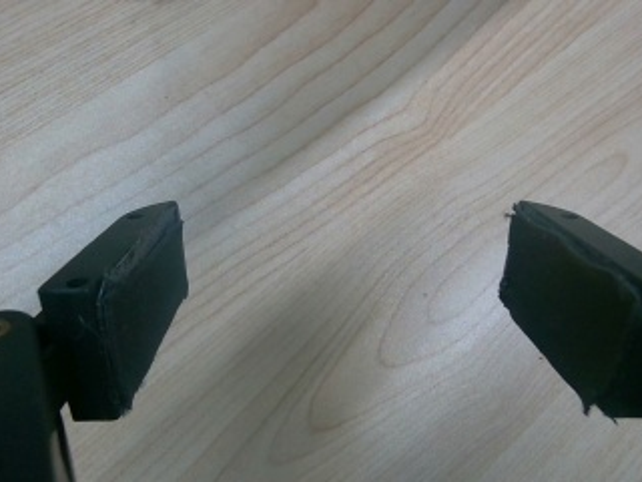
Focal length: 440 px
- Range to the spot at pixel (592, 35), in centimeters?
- 18.1 cm
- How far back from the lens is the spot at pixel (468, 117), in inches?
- 6.5 in
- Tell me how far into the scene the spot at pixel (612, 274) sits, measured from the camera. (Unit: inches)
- 2.7 in
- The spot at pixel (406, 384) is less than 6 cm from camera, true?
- no
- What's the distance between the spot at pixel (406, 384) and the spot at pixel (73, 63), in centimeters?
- 15.7 cm
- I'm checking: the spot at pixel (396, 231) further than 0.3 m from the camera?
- no
